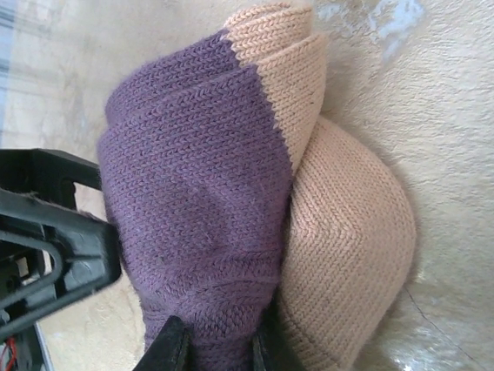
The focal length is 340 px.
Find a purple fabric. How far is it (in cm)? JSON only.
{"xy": [195, 164], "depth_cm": 7.6}
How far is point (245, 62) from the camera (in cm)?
7.5
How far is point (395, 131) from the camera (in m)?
0.085
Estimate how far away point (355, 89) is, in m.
0.093
